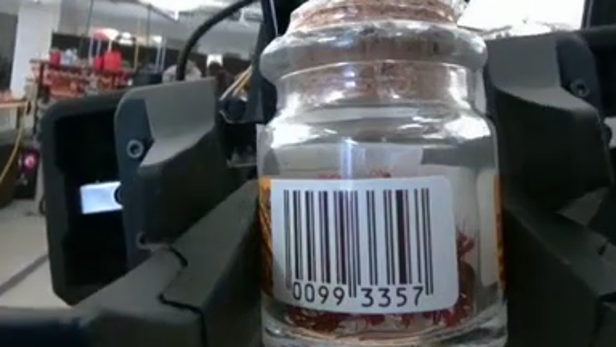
Operator: I need the length of the barcode label. Report lengths in centimetres.
Robot: 2.8
Operator: Estimate the barcode label's real width, not how big it looks in the image. Report lengths in centimetres.
Robot: 1.9
Operator: Camera-to-barcode label range (centimetres)?
Robot: 7.6
